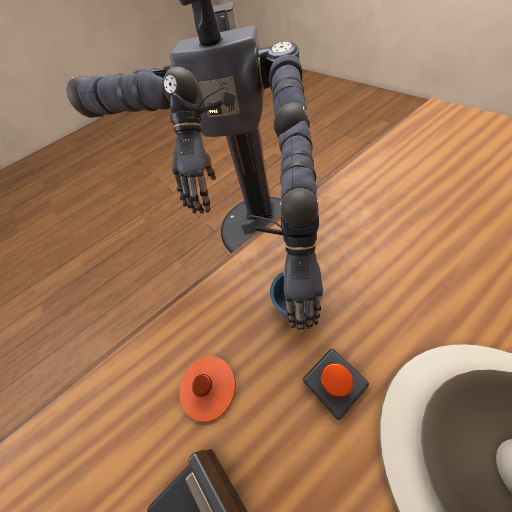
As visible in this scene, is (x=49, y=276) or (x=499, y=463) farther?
(x=49, y=276)

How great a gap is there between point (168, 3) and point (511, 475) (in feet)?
16.865

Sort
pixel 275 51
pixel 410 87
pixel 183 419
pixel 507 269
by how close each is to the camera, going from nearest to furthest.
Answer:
1. pixel 183 419
2. pixel 507 269
3. pixel 275 51
4. pixel 410 87

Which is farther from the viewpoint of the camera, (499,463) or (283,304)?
(283,304)

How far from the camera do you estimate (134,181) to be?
256.7 centimetres

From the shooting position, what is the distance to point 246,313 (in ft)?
2.317

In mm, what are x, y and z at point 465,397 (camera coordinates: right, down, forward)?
(407, 275, 472)

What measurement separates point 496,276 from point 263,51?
36.89 inches

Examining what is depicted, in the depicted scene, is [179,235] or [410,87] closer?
[179,235]

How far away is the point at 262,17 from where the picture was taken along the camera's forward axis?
3329 mm

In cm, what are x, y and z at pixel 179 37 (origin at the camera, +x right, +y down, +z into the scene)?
(-115.7, -330.3, 367.5)

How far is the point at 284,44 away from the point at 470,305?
924mm

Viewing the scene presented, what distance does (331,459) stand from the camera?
1.645 feet

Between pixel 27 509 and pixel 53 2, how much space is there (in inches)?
174.92

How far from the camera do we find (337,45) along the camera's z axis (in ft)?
9.244

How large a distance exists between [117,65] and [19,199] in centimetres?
225.1

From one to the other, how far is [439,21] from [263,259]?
2.833 metres

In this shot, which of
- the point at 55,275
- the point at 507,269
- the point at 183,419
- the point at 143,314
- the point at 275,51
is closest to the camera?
the point at 183,419

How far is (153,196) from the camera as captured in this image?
2373mm

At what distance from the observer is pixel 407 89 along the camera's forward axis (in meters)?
2.562

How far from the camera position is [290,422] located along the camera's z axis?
0.547m

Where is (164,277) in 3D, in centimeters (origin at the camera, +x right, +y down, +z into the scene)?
(-68.4, 16.1, 181.8)

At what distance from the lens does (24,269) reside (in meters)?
2.121
